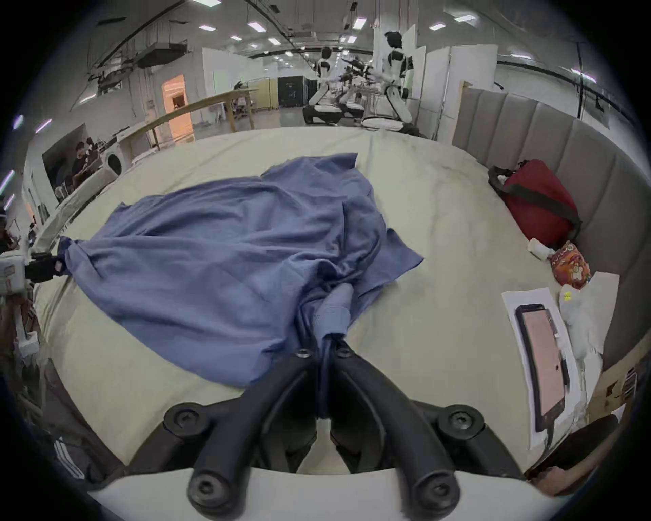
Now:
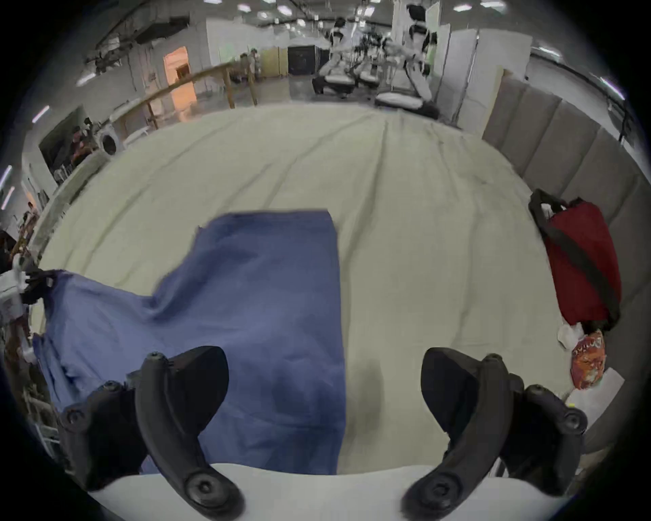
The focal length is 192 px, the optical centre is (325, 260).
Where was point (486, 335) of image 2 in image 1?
[455, 227]
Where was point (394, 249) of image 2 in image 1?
[383, 189]
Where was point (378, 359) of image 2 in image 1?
[385, 227]
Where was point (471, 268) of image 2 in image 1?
[435, 199]
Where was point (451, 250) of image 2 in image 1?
[420, 191]
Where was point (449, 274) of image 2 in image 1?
[420, 200]
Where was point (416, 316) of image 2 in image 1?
[403, 213]
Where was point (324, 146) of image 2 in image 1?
[330, 149]
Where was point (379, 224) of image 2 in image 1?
[373, 180]
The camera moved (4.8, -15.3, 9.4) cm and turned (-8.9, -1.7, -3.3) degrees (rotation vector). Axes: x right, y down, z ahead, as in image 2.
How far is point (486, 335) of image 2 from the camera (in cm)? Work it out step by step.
Match in image 1: (455, 227)
Lens distortion: too large to triangulate
Depth ≈ 14.0 cm
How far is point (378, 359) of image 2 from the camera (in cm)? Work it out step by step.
Match in image 1: (385, 227)
Lens distortion: too large to triangulate
Depth ≈ 13.5 cm
